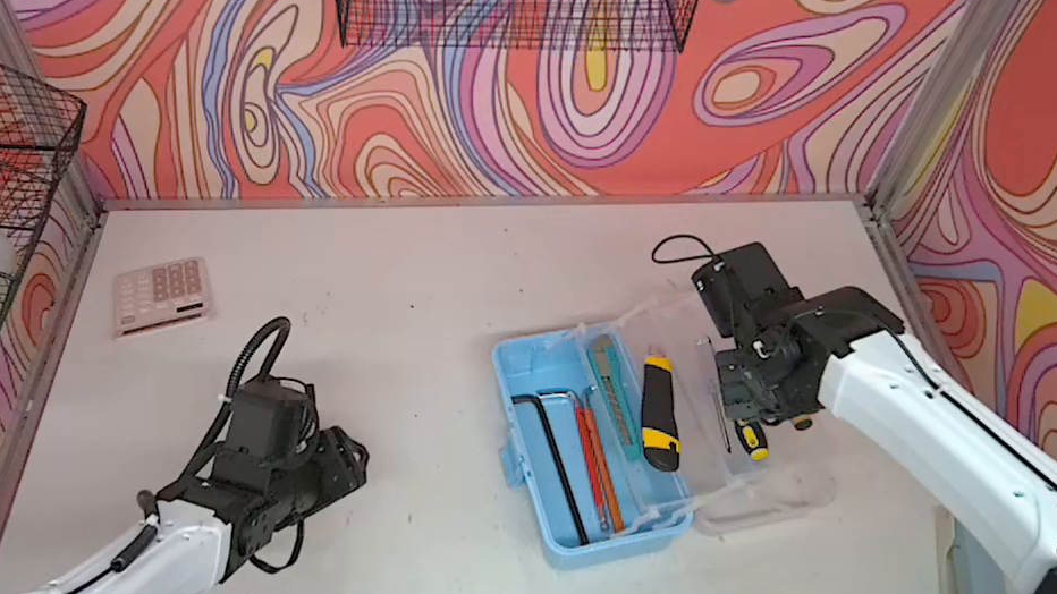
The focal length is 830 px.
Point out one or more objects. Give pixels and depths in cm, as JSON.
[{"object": "orange hex key", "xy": [610, 492], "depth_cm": 93.6}, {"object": "yellow black utility knife", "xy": [661, 449], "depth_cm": 88.6}, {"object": "aluminium frame corner post", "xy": [965, 75], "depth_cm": 108.9}]
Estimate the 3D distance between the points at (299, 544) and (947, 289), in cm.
92.5
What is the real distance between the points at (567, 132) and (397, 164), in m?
0.254
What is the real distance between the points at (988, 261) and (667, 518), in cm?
55.5
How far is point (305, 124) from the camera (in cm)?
118.0
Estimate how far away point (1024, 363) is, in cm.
97.4
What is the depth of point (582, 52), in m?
1.108
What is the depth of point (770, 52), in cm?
109.5
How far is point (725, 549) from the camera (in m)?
0.906
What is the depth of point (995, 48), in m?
1.038
